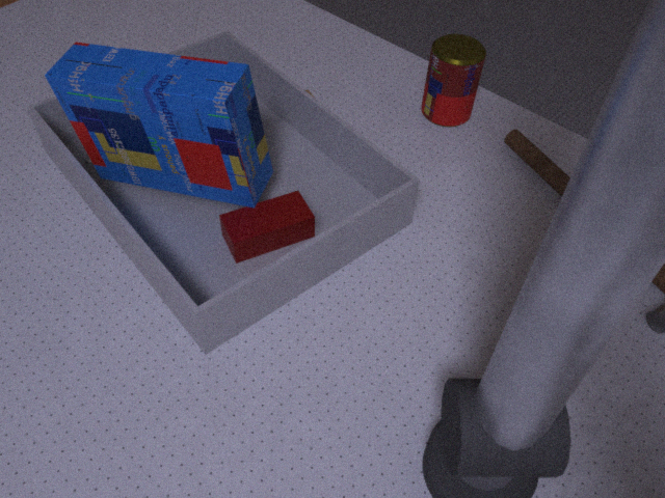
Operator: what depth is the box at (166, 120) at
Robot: About 647 mm
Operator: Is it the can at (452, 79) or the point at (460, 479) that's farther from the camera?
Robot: The can at (452, 79)
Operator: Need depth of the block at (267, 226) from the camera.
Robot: About 704 mm
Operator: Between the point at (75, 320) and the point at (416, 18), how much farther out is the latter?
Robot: About 1704 mm
